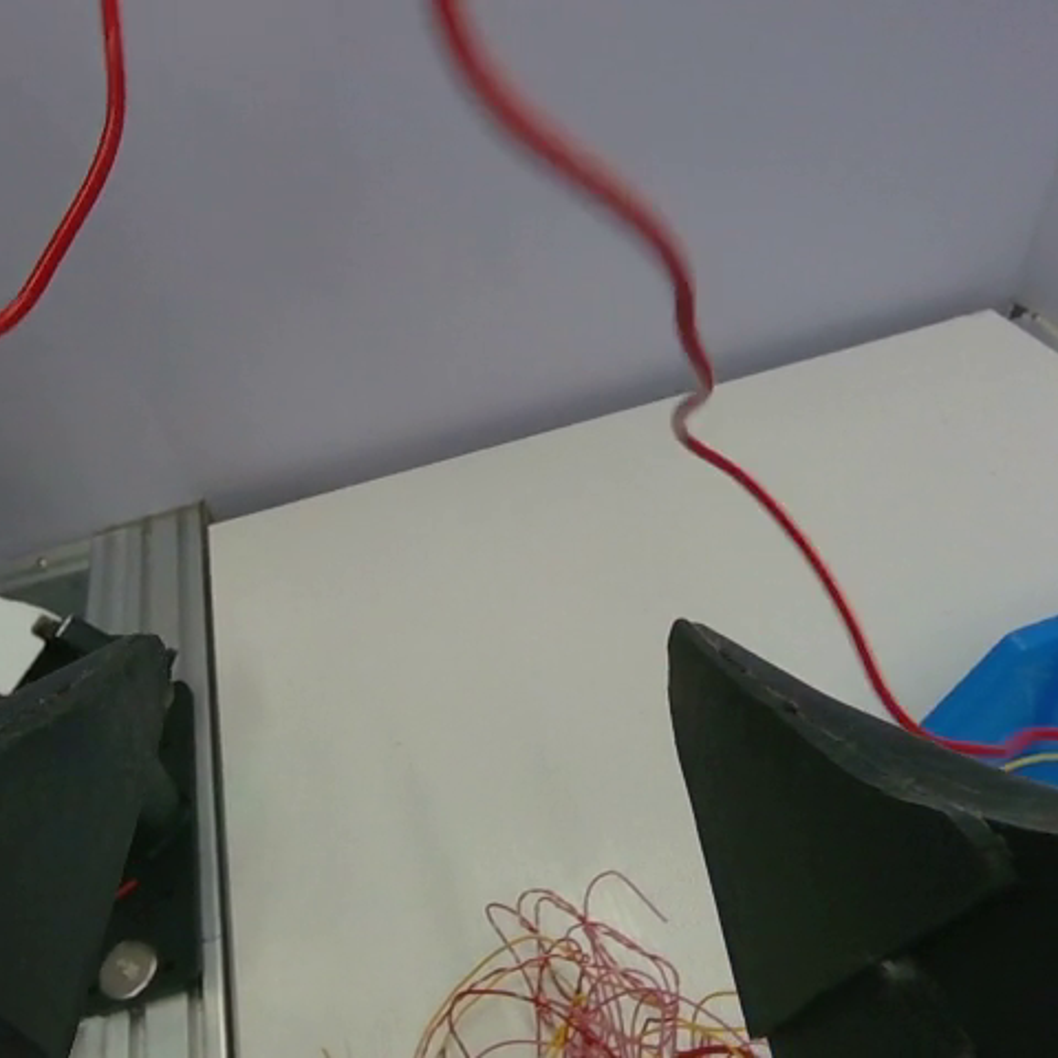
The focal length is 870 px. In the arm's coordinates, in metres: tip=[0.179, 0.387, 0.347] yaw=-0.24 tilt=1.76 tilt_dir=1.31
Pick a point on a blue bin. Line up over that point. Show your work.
Blue bin: at (1045, 673)
Going straight down, the gripper lands: below the picture
Gap right in the picture ≈ 0.249 m
Gap up in the picture ≈ 0.162 m
Picture right, in the arm's axes = (cos(yaw), sin(yaw)) = (cos(-0.24), sin(-0.24)) = (0.971, -0.238)
Picture up, in the arm's axes = (-sin(yaw), cos(yaw)) = (0.238, 0.971)
Move = gap right · picture right + gap up · picture up = 0.249 · (0.971, -0.238) + 0.162 · (0.238, 0.971) = (0.280, 0.098) m
New position = tip + move = (0.179, 0.387) + (0.280, 0.098) = (0.459, 0.485) m
Distance to move = √(0.280² + 0.098²) = 0.297 m
Already lined up (within 0.02 m)? 0.297 ≥ 0.02, so no
